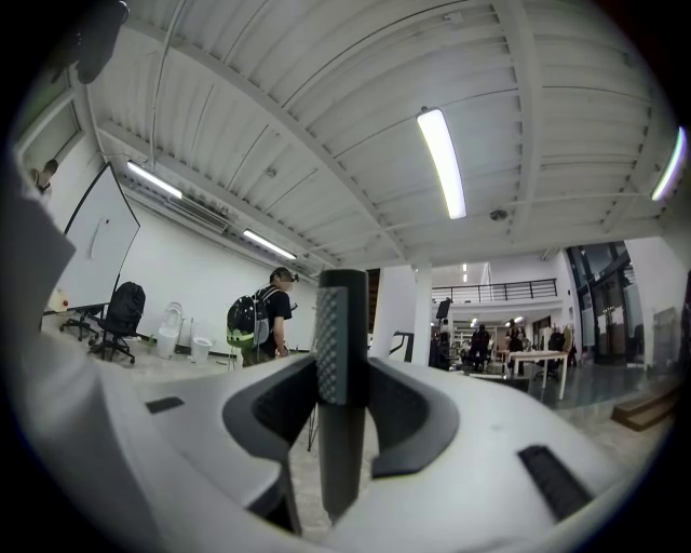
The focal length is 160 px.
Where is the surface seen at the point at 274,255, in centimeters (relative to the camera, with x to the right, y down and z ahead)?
(-194.9, -53.9, 429.2)

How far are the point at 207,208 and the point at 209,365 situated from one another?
307.8 centimetres

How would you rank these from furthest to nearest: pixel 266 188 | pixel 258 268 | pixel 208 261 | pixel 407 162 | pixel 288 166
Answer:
pixel 258 268 > pixel 208 261 > pixel 266 188 > pixel 288 166 > pixel 407 162

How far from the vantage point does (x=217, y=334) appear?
10.053 ft

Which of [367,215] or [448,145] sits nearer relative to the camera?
[448,145]

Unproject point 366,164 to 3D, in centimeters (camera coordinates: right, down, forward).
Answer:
(23.0, -118.4, 154.9)

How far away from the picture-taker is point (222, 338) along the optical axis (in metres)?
3.140

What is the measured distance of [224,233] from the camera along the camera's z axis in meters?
3.216

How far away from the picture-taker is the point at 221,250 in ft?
10.898

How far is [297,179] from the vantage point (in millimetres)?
1880

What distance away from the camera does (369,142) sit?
1293mm

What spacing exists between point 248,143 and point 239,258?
9.718 feet

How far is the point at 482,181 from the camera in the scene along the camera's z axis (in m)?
1.334

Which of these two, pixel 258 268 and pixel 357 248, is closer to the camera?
pixel 357 248

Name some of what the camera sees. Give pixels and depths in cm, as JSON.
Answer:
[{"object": "ribbed handle", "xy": [340, 325], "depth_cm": 7.9}]

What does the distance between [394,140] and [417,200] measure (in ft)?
2.741

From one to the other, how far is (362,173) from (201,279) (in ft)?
12.537

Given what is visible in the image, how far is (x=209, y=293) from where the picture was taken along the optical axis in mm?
3053
